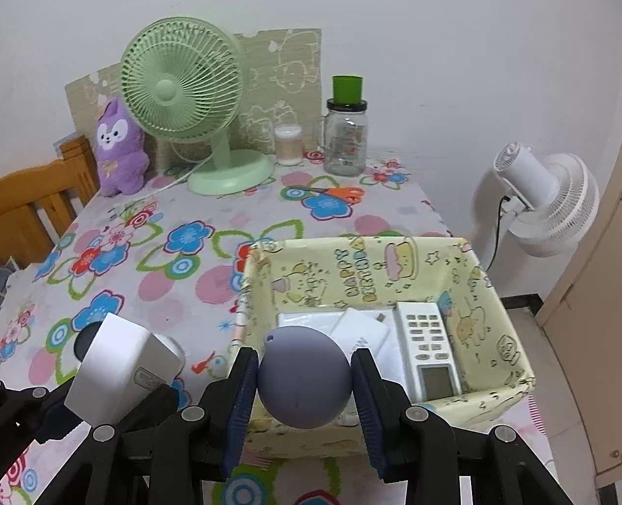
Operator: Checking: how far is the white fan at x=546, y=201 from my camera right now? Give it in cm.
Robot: 52.6 centimetres
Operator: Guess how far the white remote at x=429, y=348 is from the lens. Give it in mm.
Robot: 243 millimetres
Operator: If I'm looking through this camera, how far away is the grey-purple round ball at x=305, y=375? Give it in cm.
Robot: 10.5 centimetres
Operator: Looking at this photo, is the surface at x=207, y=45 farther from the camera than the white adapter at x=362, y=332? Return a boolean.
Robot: True
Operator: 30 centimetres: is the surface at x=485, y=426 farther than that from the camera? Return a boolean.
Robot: False
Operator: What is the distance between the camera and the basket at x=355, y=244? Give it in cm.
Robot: 25.0 centimetres
